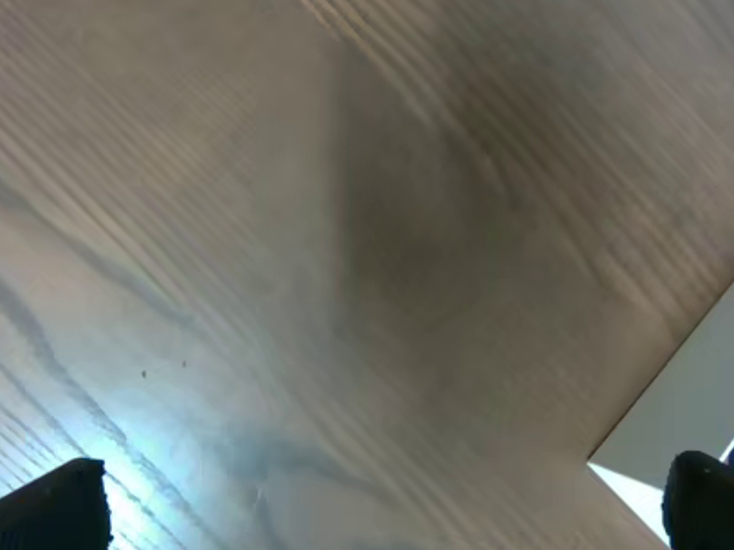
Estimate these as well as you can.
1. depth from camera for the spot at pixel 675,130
About 38.7 cm from the camera.
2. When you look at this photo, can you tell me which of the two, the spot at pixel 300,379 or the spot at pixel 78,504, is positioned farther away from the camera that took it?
I think the spot at pixel 300,379.
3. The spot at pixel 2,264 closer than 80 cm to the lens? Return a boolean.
True
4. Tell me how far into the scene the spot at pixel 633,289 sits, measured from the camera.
Roughly 37.0 cm.
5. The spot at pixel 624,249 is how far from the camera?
Close to 37.2 cm.
